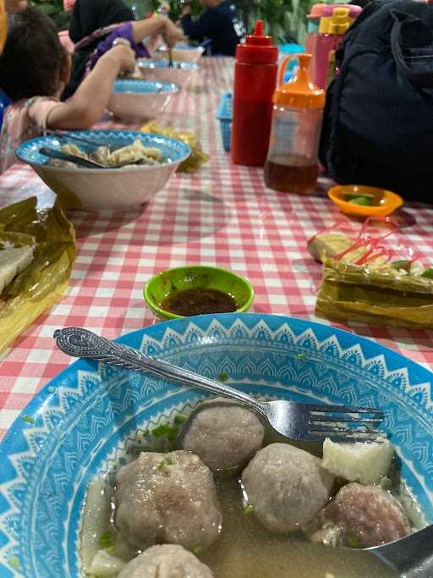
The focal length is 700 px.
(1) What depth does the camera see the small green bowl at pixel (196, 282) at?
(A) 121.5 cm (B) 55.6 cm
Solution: (B)
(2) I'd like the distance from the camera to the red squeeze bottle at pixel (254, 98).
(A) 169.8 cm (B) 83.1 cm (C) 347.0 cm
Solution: (B)
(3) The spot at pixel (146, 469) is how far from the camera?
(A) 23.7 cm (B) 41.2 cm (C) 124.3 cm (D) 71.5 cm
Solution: (B)
